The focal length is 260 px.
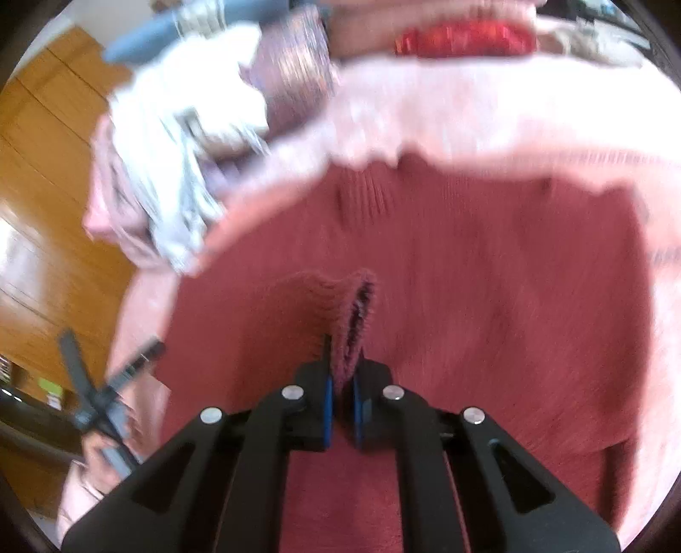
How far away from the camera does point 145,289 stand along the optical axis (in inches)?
20.09

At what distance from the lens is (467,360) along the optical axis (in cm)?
12.6

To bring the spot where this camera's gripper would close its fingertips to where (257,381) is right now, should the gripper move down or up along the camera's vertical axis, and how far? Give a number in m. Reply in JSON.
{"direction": "down", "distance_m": 0.043}

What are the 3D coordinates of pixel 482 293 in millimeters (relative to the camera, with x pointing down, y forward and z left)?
(9, 136, -82)

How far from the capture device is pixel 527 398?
0.323 feet

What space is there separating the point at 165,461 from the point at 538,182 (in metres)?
0.233

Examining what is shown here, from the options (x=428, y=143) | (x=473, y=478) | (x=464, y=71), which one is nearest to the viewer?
(x=473, y=478)

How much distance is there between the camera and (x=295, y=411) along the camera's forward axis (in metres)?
0.072

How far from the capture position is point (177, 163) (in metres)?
0.319

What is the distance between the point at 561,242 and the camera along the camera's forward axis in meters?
0.114

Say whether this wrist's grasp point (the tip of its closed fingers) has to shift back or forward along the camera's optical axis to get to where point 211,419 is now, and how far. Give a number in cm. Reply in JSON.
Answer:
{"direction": "back", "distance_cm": 6.7}

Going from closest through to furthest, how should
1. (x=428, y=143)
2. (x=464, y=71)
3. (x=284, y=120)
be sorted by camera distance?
(x=428, y=143)
(x=464, y=71)
(x=284, y=120)

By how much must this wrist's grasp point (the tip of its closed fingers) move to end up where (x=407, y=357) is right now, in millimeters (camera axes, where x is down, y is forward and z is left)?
(10, 17, -38)

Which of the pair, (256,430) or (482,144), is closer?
(256,430)

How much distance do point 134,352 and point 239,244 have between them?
1.280ft

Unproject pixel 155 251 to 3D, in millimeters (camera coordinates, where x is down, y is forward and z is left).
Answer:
(-60, 475, 416)

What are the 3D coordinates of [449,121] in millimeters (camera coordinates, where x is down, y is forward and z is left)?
(-175, 234, -120)

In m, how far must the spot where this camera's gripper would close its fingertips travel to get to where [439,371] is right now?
0.056

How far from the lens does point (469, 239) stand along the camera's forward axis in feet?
0.501

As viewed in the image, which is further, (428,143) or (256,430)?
(428,143)

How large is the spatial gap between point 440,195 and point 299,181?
7.71 inches

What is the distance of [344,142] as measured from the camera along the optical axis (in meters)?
0.309

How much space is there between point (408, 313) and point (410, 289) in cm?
1.6

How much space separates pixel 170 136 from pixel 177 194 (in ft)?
0.318

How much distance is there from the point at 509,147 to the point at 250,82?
374mm

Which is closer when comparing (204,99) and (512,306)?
(512,306)

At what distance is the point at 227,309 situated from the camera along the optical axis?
0.247 meters
